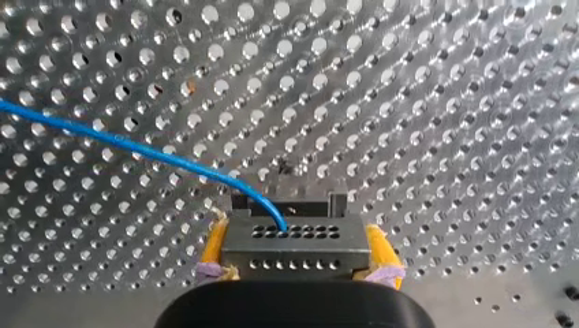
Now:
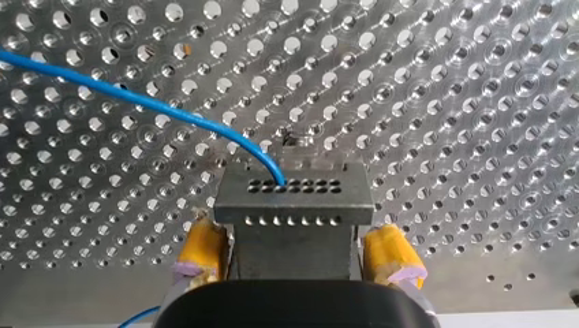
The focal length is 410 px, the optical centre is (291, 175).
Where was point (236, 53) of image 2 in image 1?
[237, 91]
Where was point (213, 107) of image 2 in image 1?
[216, 138]
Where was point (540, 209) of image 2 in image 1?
[520, 233]
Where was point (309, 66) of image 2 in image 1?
[302, 101]
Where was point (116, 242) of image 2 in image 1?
[123, 266]
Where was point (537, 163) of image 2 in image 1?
[514, 189]
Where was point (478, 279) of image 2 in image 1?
[466, 301]
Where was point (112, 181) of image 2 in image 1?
[121, 207]
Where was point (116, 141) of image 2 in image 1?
[126, 170]
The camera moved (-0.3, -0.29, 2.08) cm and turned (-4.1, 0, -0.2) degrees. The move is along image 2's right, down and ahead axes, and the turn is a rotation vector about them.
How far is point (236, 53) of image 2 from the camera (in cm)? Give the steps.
Same point in image 1: (237, 91)
Lens distortion: small
With the camera's turn undone = (237, 91) rotated by (4.1, 0, 0.2) degrees = (236, 60)
Shift in y = 60 − 53 = 7 px, too small to triangulate
Depth by eye ≈ 22.5 cm
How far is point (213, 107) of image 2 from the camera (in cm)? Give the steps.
Same point in image 1: (216, 138)
Lens distortion: small
With the camera's turn undone = (216, 138) rotated by (4.1, 0, 0.2) degrees = (215, 108)
Shift in x = 215 − 213 = 2 px, too small to triangulate
Depth by eye ≈ 24.2 cm
